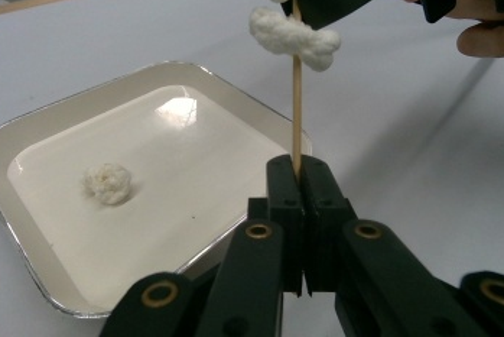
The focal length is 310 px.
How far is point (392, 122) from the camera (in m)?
0.232
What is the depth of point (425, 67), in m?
0.290
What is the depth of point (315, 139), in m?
0.216
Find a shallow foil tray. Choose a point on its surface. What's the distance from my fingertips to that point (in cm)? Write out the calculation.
Where the fingertips would meet: pixel (288, 184), depth ≈ 11.4 cm
Shallow foil tray: pixel (165, 122), depth ≈ 21.8 cm
Forward = object depth − fingertip depth = 21.8 − 11.4 = 10.4 cm
Right of the fingertips ≈ -7.7 cm
Down from the fingertips ≈ -3.6 cm
Straight-line distance = √(forward² + right² + down²) = √(10.4² + (-7.7)² + (-3.6)²) = 13.4 cm
